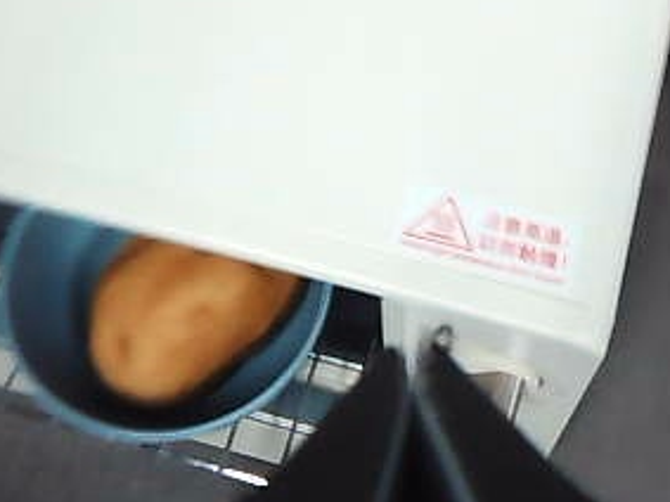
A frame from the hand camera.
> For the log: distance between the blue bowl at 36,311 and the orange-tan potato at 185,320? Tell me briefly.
Approximately 5.5 centimeters.
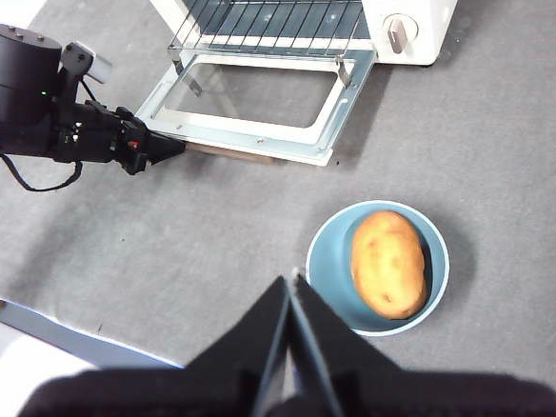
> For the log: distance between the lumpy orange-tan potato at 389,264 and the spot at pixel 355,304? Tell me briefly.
Approximately 7.0 centimeters.
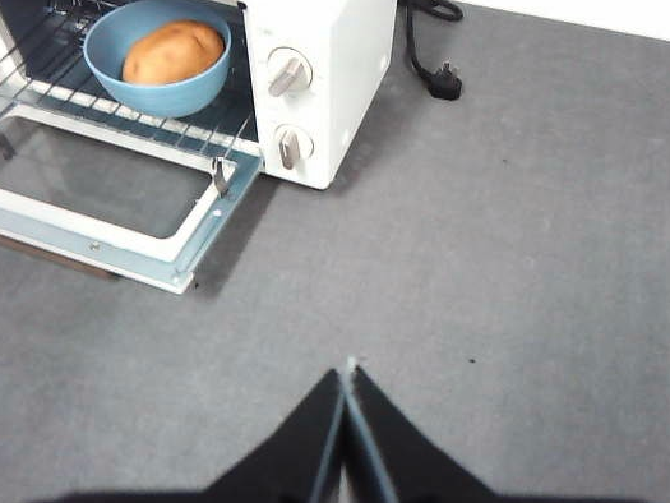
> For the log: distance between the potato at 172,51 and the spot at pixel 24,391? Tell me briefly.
Approximately 29.4 centimeters.
